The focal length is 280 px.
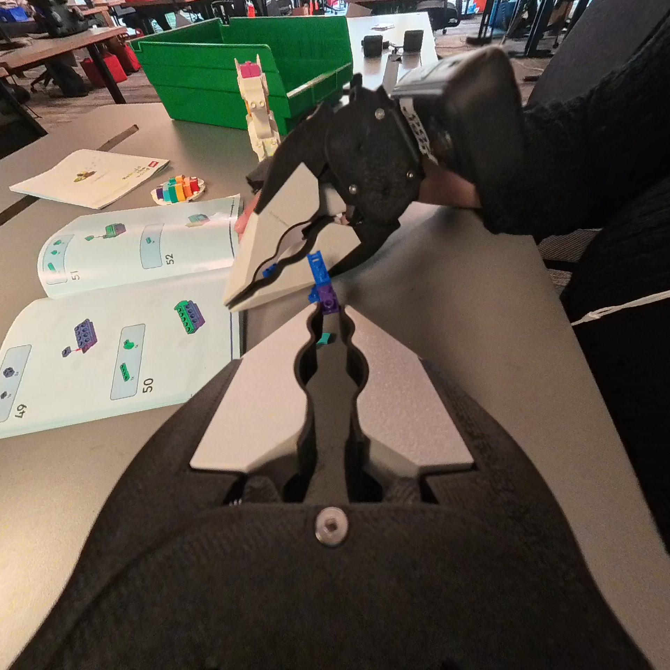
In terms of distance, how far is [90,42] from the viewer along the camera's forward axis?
2112mm

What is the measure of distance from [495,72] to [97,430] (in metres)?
0.265

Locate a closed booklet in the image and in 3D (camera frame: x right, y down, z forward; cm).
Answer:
(94, 177), at (-33.3, -21.8, 38.9)

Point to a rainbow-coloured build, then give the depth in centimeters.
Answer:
(179, 188), 33.3 centimeters

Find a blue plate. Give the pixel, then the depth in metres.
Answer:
[318,266], 0.151 metres

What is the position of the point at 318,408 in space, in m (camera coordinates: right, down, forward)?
(-0.011, 0.046, 0.175)

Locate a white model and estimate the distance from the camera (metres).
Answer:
[259,109], 0.261 metres

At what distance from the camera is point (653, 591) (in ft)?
0.385

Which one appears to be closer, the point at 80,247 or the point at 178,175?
the point at 80,247

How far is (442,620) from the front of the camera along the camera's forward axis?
40mm

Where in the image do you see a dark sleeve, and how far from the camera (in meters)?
(598, 145), 0.244 meters

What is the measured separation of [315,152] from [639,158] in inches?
10.66

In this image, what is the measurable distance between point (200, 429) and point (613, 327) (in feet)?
0.758

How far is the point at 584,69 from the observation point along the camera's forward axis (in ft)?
2.092

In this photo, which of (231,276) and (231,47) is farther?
(231,47)

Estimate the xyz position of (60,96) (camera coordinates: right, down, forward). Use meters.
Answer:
(-3.623, -3.152, 3.715)

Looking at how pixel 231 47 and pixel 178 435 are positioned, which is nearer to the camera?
pixel 178 435

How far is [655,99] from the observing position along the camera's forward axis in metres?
0.207

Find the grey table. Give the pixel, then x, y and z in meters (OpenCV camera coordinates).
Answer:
[453,308], at (0.091, -0.020, 0.215)

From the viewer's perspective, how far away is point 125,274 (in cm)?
24.8

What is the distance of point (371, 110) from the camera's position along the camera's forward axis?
162mm

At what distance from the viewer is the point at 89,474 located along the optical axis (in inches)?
6.28

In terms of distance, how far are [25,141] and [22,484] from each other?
2.306 metres
